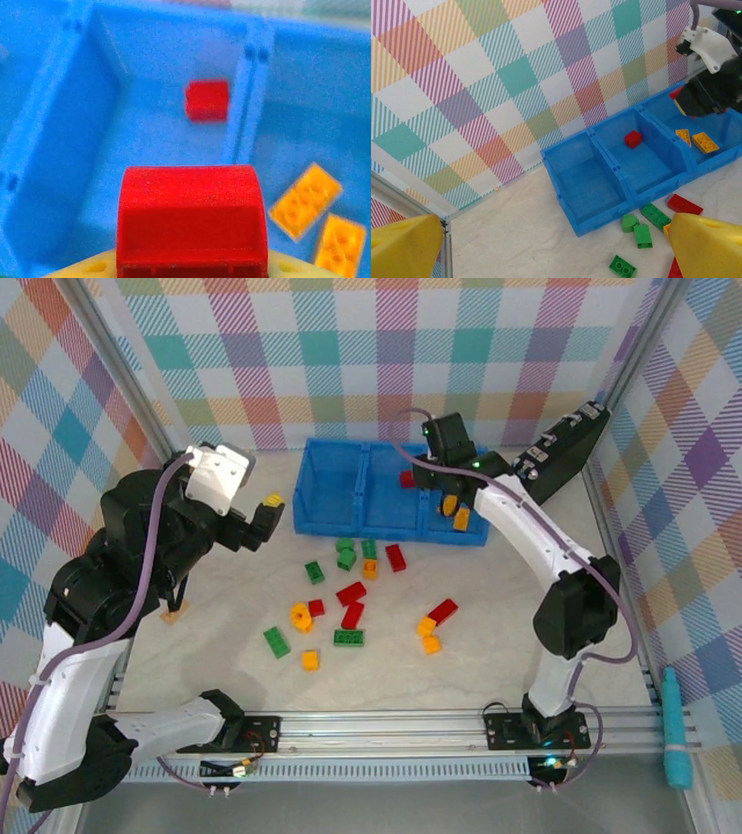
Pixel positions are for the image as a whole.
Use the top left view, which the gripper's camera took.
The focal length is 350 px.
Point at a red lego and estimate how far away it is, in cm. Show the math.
Position in the image: (192, 226)
Edges: (116, 258), (267, 258)
Span in pixels = 267 - 116 = 151 px
True span ≈ 3.0 cm
Depth = focal length × true span / span in pixels = 350 × 3.0 / 151 = 7.0 cm
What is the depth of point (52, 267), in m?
0.28
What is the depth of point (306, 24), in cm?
26.7
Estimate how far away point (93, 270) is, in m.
0.08
